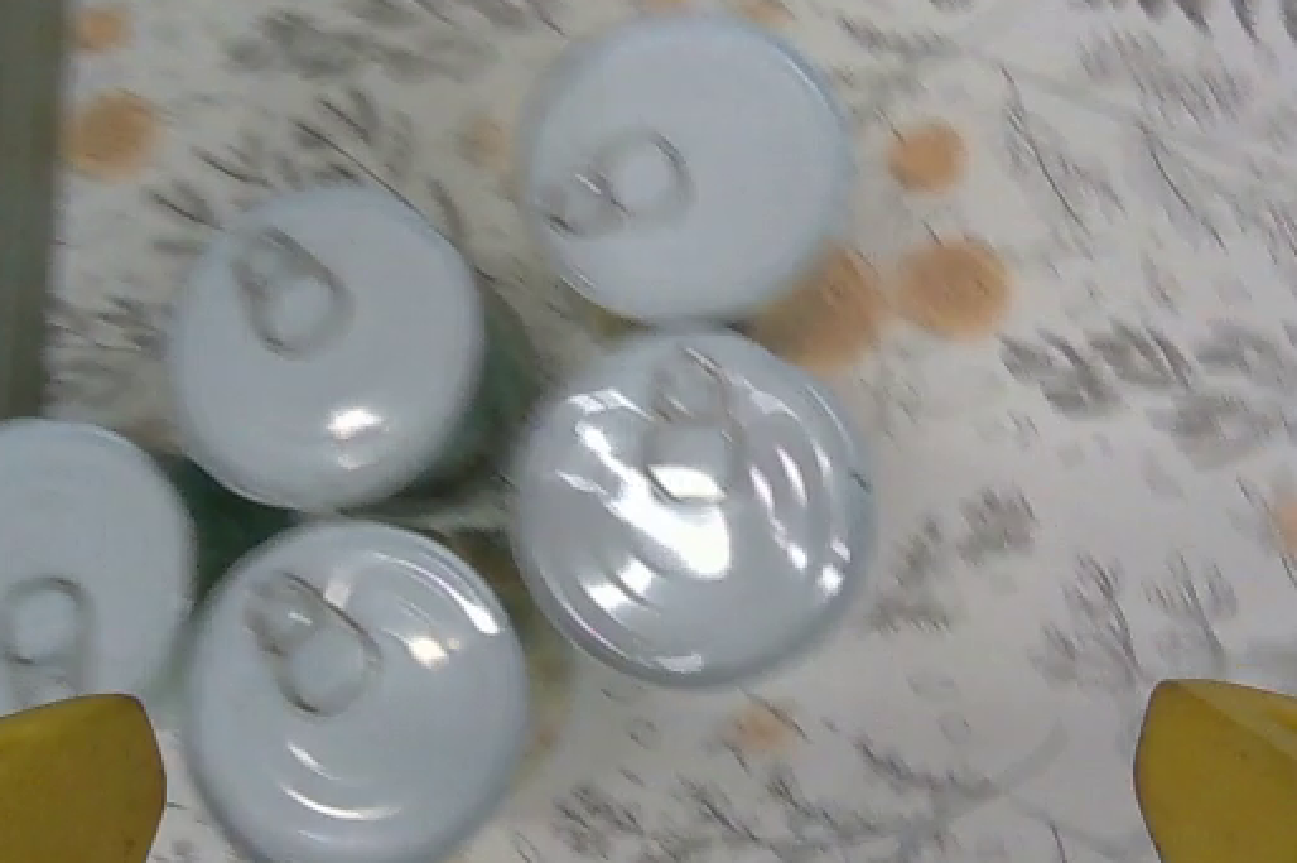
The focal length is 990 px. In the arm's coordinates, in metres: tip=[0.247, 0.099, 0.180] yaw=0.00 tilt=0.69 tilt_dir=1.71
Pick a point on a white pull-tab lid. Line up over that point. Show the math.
White pull-tab lid: pixel (324, 352)
Going straight down, the gripper lands at: (706, 668)
Offset right in the picture ≈ -0.083 m
Offset up in the picture ≈ 0.069 m
Picture right, in the arm's axes = (cos(yaw), sin(yaw)) = (cos(0.00), sin(0.00)) = (1.000, 0.000)
Picture up, in the arm's axes = (-sin(yaw), cos(yaw)) = (0.000, 1.000)
Move = offset right · picture right + offset up · picture up = -0.083 · (1.000, 0.000) + 0.069 · (0.000, 1.000) = (-0.083, 0.069) m
Goal = tip + move = (0.247, 0.099) + (-0.083, 0.069) = (0.164, 0.168) m
Length of the move = √((-0.083)² + 0.069²) = 0.108 m
Lined up already (within 0.02 m)? 0.108 ≥ 0.02, so no
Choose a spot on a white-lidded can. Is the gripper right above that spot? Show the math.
White-lidded can: pixel (34, 556)
Going straight down, the gripper lands at: (706, 668)
Offset right in the picture ≈ -0.147 m
Offset up in the picture ≈ 0.025 m
Picture right, in the arm's axes = (cos(yaw), sin(yaw)) = (cos(0.00), sin(0.00)) = (1.000, 0.000)
Picture up, in the arm's axes = (-sin(yaw), cos(yaw)) = (0.000, 1.000)
Move = offset right · picture right + offset up · picture up = -0.147 · (1.000, 0.000) + 0.025 · (0.000, 1.000) = (-0.147, 0.025) m
Goal = tip + move = (0.247, 0.099) + (-0.147, 0.025) = (0.100, 0.124) m
Length of the move = √((-0.147)² + 0.025²) = 0.149 m
Lined up (within 0.02 m)? 0.149 ≥ 0.02, so no
